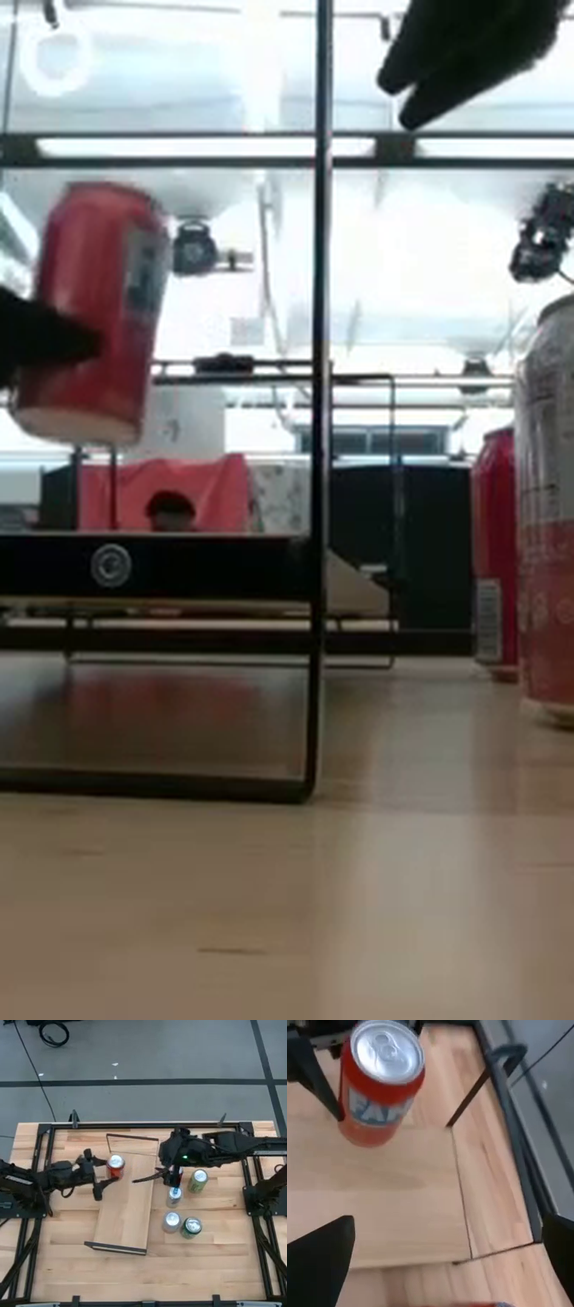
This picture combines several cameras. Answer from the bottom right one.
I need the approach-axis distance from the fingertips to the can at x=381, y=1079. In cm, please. about 10.7 centimeters
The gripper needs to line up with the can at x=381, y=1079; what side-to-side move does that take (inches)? left by 1.6 inches
